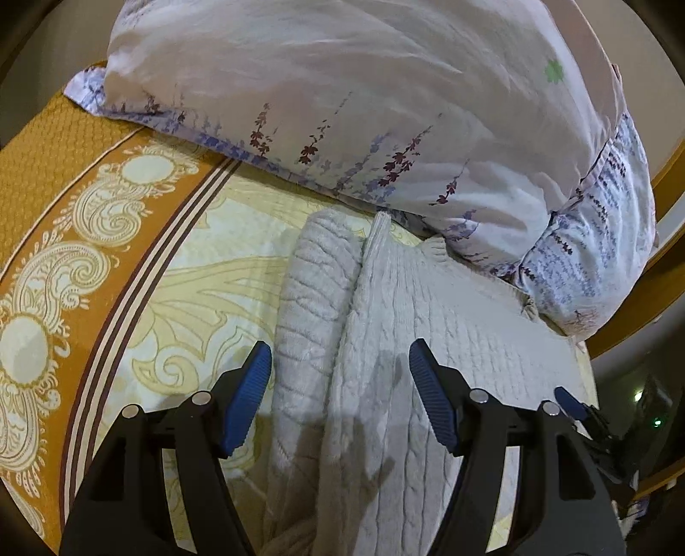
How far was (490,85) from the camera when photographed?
4.62 inches

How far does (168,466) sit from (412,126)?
22.8 cm

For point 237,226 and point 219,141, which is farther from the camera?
point 219,141

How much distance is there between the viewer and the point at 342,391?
0.328 feet

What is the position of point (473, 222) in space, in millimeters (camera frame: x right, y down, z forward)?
(122, -51, 218)

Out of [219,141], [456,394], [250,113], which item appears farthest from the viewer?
[219,141]

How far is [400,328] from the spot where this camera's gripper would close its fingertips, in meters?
0.037

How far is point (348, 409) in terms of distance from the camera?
97mm

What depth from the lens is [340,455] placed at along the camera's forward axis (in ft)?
0.279

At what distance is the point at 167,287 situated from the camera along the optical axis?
11.2cm

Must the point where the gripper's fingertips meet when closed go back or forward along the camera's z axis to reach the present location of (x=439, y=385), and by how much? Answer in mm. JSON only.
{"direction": "back", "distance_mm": 49}

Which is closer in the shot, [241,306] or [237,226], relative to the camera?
[241,306]

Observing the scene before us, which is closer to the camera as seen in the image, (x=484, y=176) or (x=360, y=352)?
(x=360, y=352)

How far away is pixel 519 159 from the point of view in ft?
0.578

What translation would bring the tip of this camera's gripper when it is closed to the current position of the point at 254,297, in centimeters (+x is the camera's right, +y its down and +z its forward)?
(-4.6, -2.4, 0.5)

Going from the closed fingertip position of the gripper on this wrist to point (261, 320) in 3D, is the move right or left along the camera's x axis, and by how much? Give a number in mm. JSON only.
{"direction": "left", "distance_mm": 41}

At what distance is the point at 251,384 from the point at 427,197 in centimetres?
18.9

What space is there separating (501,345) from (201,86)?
0.993 ft

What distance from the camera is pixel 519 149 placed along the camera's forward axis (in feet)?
0.544

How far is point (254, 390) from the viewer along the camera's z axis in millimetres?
86

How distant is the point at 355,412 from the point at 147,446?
0.263ft

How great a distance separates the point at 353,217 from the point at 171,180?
0.145 m

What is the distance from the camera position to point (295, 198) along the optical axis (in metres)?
0.195

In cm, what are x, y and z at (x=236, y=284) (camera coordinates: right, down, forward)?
(-5.6, 0.4, 13.4)

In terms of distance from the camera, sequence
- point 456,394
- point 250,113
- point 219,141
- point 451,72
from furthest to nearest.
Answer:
point 219,141 > point 250,113 > point 451,72 > point 456,394

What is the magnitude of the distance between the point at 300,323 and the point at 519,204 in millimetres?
229

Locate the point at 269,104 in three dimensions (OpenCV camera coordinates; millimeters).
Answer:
(-45, -109, 136)
